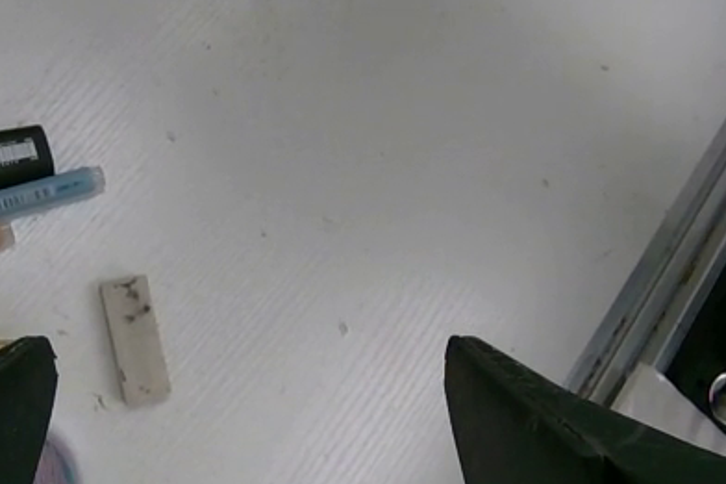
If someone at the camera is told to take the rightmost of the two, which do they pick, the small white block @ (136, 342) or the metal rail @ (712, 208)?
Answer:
the metal rail
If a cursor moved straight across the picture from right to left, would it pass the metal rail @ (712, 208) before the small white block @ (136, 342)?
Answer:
yes
